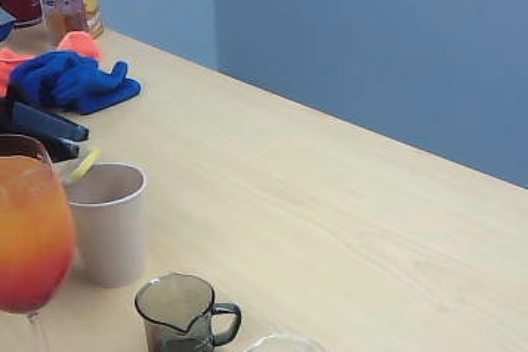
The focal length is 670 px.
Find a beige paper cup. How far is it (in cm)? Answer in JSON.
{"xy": [104, 198], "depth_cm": 60.8}
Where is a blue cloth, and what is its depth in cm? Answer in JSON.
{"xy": [68, 80], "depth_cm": 89.2}
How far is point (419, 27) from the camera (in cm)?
182.3
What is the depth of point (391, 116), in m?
2.03
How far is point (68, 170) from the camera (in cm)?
59.0
